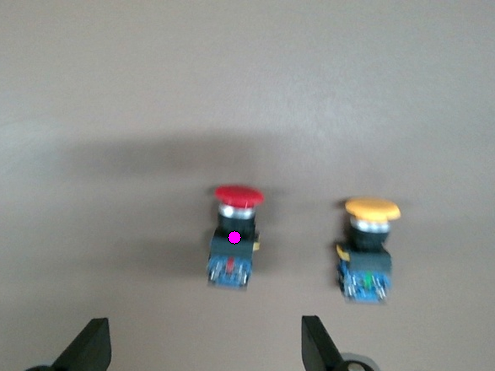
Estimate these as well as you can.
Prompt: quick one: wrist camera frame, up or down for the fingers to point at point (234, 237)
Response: Up

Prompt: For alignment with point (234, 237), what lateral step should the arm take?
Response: 17 millimeters to the right

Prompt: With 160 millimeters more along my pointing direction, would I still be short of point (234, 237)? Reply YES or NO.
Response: NO

